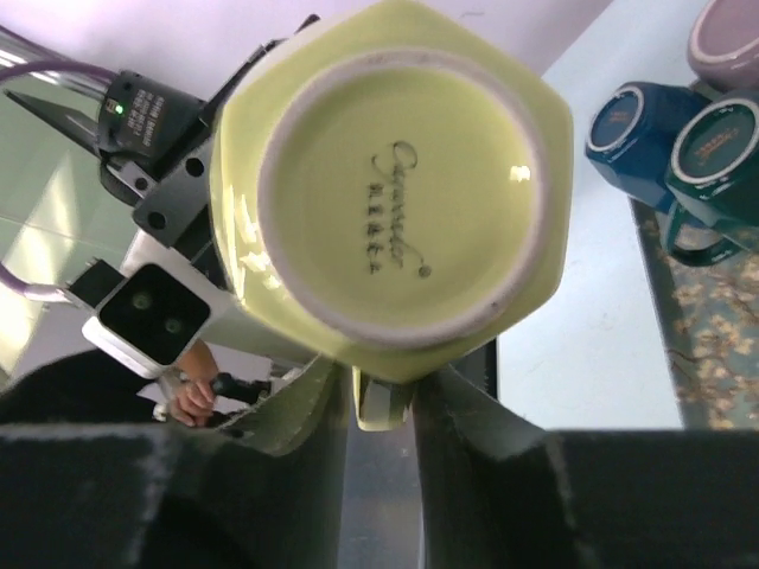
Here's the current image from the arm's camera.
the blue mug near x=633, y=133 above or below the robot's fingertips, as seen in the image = above
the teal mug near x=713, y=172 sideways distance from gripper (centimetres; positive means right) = +17
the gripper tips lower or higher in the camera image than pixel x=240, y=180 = lower
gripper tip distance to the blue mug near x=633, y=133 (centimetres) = 25
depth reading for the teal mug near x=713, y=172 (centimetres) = 24
